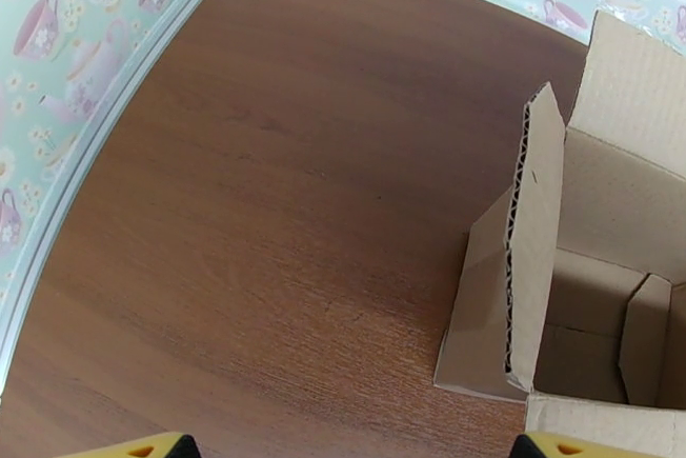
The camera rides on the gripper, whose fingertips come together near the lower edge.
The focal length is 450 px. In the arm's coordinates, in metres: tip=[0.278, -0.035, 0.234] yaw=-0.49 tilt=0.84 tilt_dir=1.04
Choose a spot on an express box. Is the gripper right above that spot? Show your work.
Express box: at (633, 251)
Going straight down, the gripper lands at: (346, 412)
Error right in the picture ≈ 0.243 m
Error up in the picture ≈ 0.115 m
Picture right, in the arm's axes = (cos(yaw), sin(yaw)) = (cos(-0.49), sin(-0.49)) = (0.882, -0.471)
Picture up, in the arm's axes = (-sin(yaw), cos(yaw)) = (0.471, 0.882)
Move = error right · picture right + error up · picture up = 0.243 · (0.882, -0.471) + 0.115 · (0.471, 0.882) = (0.268, -0.013) m
New position = tip + move = (0.278, -0.035) + (0.268, -0.013) = (0.546, -0.048) m
Distance to move = √(0.268² + (-0.013)²) = 0.268 m
Lined up (within 0.02 m)? 0.268 ≥ 0.02, so no
